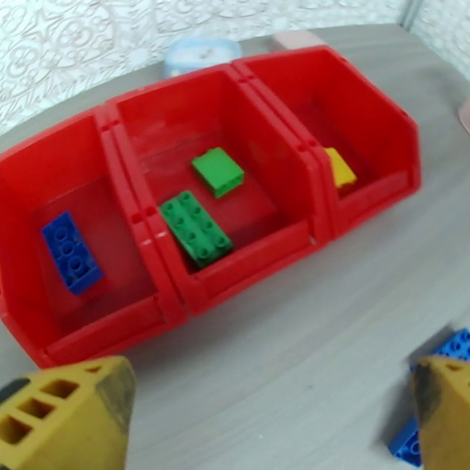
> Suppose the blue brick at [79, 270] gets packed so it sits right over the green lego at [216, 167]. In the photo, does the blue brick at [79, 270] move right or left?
right
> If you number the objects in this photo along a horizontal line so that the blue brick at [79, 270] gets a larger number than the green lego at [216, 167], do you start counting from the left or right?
right
